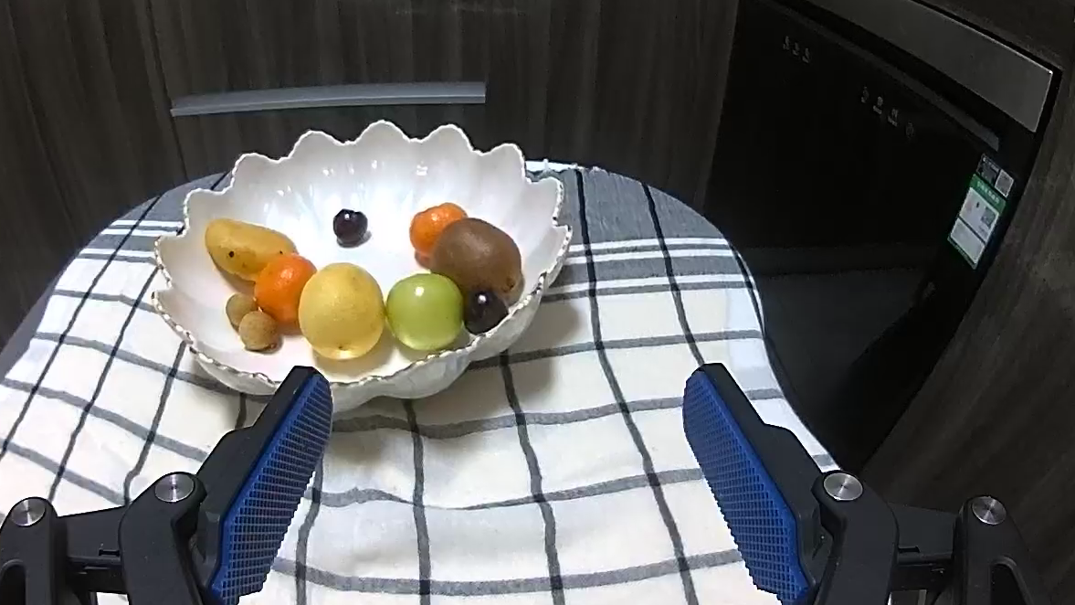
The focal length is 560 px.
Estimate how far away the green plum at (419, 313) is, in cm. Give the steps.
Physical span ≈ 4.7 cm
Edges: (386, 317), (463, 310)
Apparent span = √((463 − 386)² + (317 − 310)²) = 77 px
Distance from the camera = focal length × physical span / apparent span = 560 × 4.7 / 77 = 34.2 cm
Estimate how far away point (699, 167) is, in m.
0.993
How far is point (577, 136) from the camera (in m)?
0.956
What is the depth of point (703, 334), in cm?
36.6
